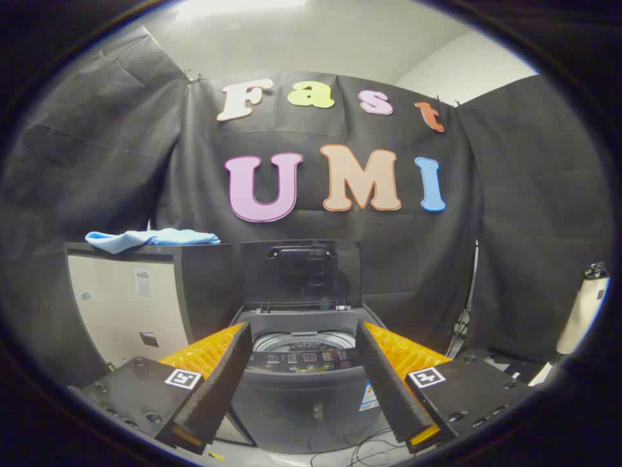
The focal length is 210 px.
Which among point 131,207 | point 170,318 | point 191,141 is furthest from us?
point 191,141

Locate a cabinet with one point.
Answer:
(130, 305)

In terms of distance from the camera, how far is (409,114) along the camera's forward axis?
93.0cm

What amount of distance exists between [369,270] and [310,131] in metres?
0.74

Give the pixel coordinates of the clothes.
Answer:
(152, 239)

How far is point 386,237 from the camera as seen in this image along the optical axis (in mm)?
845

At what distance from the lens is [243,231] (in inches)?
31.06

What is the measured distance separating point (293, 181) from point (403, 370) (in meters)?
0.80

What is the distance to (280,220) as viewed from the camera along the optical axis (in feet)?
2.64

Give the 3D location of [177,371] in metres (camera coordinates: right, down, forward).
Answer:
(-0.059, 0.069, 0.059)

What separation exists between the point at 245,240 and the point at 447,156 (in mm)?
1138

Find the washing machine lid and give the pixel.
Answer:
(302, 272)

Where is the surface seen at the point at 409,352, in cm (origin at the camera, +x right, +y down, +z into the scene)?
(5.5, 7.5, 9.1)

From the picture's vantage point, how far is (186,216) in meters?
0.78

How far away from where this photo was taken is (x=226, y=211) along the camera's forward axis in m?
0.79

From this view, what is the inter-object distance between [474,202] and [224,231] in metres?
1.25

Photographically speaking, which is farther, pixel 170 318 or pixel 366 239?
pixel 366 239

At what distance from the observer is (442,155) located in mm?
920

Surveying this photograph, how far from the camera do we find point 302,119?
0.86 m

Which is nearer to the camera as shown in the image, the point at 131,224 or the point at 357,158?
the point at 131,224
